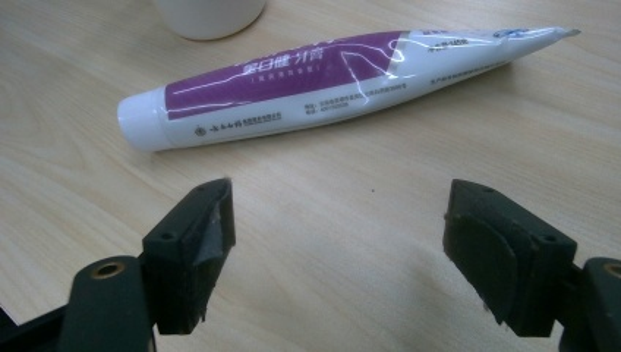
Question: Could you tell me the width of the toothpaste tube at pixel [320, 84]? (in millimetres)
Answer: That'd be about 34 mm.

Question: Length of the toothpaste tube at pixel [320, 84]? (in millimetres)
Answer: I'd guess 190 mm.

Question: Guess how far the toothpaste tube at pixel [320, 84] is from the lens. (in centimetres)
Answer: The depth is 14.1 cm.

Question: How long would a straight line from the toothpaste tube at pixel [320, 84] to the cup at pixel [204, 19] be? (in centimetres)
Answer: Close to 9.4 cm.

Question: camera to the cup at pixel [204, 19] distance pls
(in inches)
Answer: Around 7.3 in.

